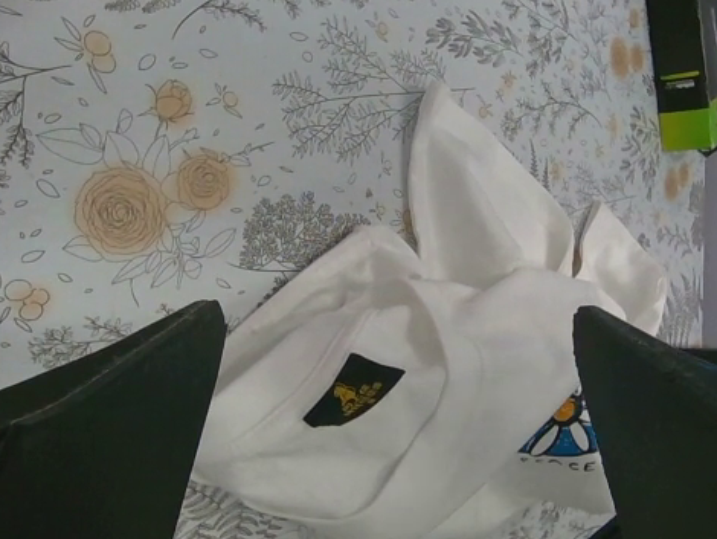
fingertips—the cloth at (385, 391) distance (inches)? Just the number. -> 5.5
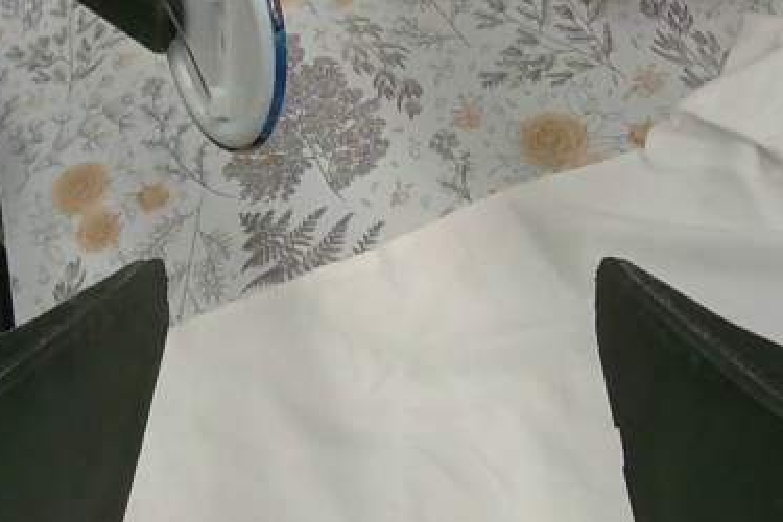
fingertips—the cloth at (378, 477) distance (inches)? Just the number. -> 10.8
